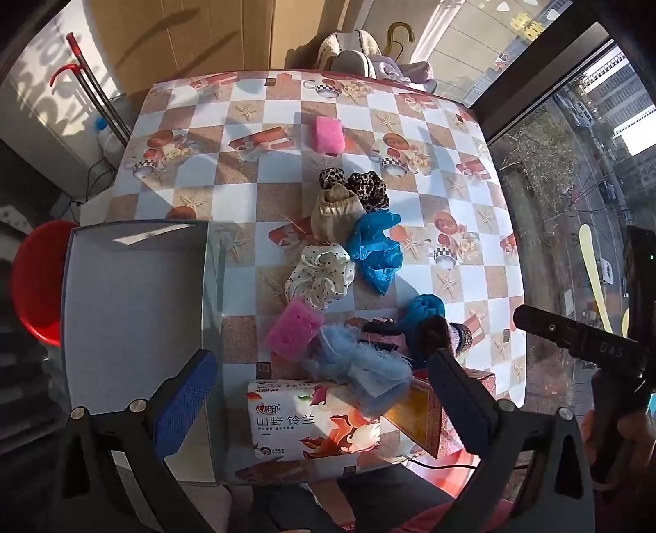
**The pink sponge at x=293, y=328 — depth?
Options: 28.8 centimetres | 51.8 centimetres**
28.8 centimetres

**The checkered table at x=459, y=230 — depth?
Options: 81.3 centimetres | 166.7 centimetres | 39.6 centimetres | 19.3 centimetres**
39.6 centimetres

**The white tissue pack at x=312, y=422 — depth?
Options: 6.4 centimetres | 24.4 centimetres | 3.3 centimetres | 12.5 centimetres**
24.4 centimetres

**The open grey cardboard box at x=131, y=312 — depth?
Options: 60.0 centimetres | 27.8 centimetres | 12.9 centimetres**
27.8 centimetres

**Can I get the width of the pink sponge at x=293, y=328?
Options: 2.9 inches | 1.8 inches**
1.8 inches

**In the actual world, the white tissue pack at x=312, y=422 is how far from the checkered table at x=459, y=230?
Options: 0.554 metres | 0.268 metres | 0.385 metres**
0.385 metres

